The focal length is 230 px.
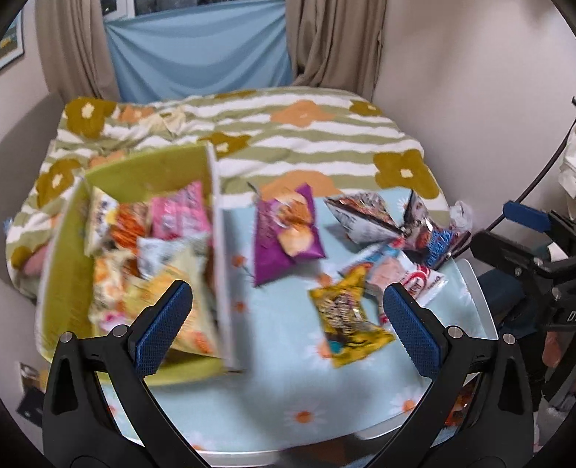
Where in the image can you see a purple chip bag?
(285,232)

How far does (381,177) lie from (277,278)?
58.7cm

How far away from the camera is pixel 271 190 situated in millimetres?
661

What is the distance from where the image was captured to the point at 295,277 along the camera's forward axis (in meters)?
0.329

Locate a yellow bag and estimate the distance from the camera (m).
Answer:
[345,317], 0.252 m

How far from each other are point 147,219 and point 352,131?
2.816 feet

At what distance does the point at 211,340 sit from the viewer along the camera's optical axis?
0.173m

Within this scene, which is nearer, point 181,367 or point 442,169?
point 181,367

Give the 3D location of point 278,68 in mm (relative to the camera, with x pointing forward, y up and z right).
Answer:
(1215, 1094, -65)

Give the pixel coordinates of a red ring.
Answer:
[418, 280]

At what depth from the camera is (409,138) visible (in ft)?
2.735

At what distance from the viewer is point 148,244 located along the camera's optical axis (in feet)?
0.872

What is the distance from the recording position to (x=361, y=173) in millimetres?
733

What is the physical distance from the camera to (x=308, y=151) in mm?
793

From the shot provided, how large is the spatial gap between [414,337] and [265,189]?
2.051 feet

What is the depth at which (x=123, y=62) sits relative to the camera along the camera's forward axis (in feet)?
2.700

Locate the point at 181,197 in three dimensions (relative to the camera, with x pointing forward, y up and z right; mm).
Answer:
(305, 52, -158)

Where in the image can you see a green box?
[65, 265]

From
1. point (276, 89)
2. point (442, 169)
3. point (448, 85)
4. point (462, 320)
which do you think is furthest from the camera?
point (276, 89)

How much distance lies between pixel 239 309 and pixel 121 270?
175 mm
